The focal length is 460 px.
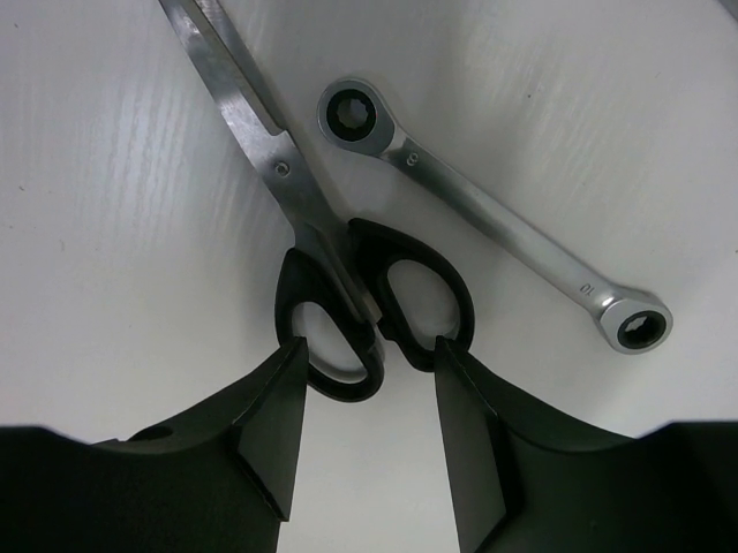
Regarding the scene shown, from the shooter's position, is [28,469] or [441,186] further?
[441,186]

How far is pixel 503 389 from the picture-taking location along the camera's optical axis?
0.10 meters

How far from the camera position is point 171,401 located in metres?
0.18

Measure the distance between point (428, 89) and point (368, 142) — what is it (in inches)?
0.86

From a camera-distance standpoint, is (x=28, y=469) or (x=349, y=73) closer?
(x=28, y=469)

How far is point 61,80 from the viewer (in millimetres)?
126

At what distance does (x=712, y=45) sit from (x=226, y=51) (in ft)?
0.42

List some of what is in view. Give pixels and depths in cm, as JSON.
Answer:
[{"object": "silver wrench", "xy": [496, 225], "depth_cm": 13.9}]

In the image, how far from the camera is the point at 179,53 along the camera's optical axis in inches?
4.80

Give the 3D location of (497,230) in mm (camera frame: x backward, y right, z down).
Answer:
(-140, 37, -16)

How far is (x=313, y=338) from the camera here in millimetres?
165

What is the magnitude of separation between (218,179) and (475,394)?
9.9 centimetres

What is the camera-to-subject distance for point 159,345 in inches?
6.65

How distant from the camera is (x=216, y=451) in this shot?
64mm

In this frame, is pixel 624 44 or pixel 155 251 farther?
pixel 155 251

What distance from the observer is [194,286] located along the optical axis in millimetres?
156

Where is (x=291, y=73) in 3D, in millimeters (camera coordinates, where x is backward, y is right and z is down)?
(-123, -24, -57)

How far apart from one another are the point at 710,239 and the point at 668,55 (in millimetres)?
60
